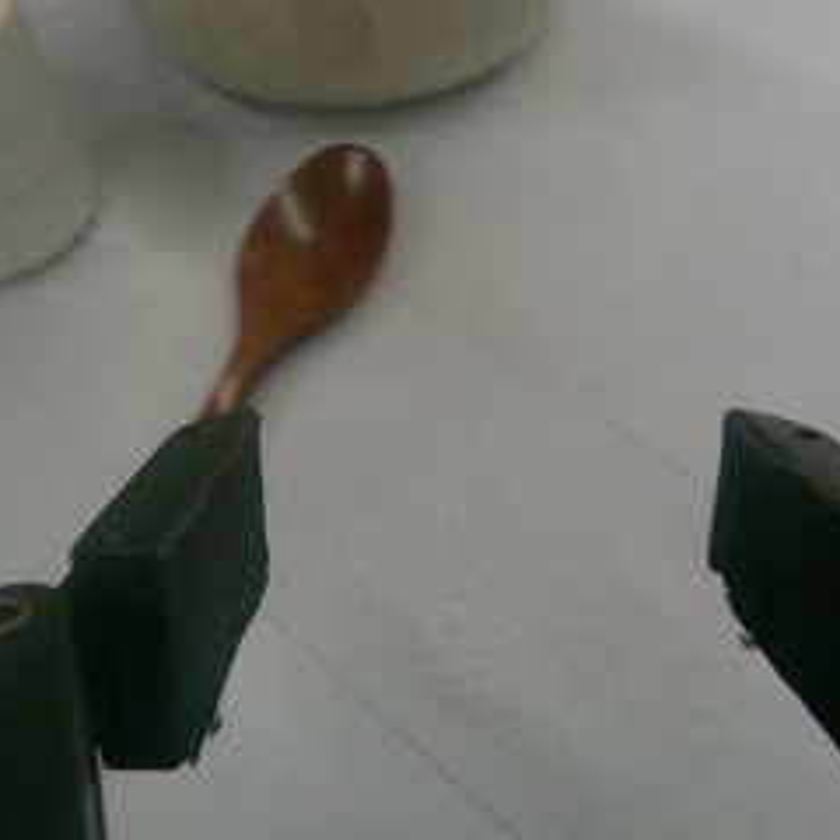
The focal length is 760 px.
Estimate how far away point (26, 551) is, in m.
0.182
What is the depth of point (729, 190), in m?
0.246
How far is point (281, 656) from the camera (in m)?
0.168
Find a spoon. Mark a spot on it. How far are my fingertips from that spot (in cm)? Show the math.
Where the fingertips would meet: pixel (482, 463), depth ≈ 11.2 cm
Spoon: pixel (313, 250), depth ≈ 22.1 cm
Ahead = object depth - fingertip depth = 22.1 - 11.2 = 10.9 cm
Right of the fingertips ≈ -4.0 cm
Down from the fingertips ≈ -5.5 cm
Distance = sqrt(ahead^2 + right^2 + down^2) = sqrt(10.9^2 + (-4.0)^2 + (-5.5)^2) = 12.8 cm
